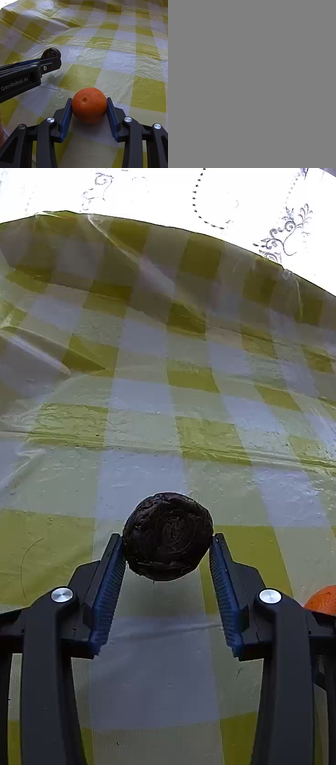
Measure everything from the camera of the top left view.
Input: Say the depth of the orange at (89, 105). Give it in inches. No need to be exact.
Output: 4 in.
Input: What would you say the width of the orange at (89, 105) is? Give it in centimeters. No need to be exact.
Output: 4 cm.
